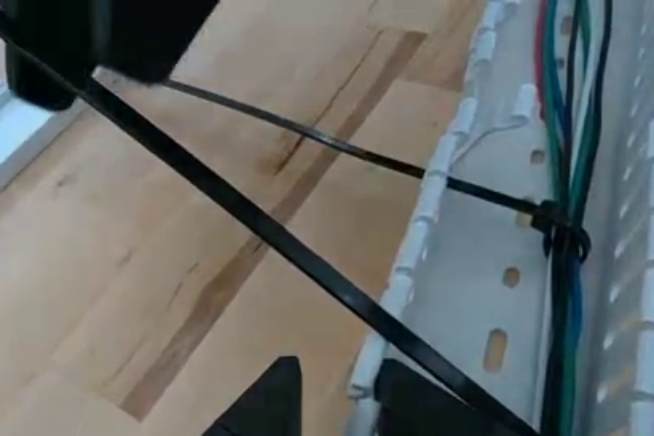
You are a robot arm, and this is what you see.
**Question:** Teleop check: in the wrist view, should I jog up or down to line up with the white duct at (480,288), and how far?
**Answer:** Up by 4 millimeters.

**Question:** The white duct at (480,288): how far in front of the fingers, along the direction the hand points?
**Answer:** 48 millimeters.

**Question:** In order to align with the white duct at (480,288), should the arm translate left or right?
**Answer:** Right.

